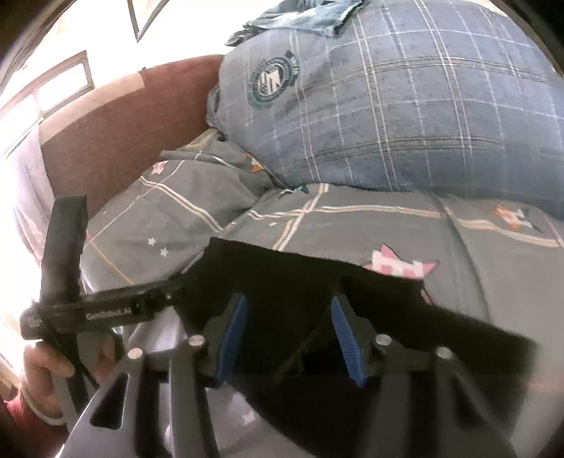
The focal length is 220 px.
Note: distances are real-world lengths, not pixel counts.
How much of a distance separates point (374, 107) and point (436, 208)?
0.209 metres

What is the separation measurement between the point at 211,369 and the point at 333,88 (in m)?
0.460

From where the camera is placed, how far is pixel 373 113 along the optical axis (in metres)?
0.320

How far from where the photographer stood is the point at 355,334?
8.2cm

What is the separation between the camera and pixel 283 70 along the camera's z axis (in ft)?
1.255

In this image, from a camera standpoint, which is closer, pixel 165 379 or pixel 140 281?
pixel 165 379

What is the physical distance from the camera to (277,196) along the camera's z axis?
46.9 centimetres

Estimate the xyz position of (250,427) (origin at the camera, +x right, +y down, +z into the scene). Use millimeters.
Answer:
(-30, 149, 126)

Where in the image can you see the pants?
(352,288)

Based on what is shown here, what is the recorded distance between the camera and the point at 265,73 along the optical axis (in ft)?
1.337

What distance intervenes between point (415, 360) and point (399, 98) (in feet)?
1.303

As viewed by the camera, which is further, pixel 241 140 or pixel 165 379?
pixel 241 140

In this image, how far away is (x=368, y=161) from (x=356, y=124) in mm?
76

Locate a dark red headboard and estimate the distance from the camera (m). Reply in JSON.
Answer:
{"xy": [140, 112], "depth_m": 0.460}

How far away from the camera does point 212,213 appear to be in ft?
1.345

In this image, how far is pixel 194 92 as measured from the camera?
57.0 centimetres

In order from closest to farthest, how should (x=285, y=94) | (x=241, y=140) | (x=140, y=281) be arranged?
(x=140, y=281)
(x=285, y=94)
(x=241, y=140)

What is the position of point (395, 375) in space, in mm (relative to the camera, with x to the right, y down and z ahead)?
(35, 43, 55)

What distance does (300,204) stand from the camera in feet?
1.317
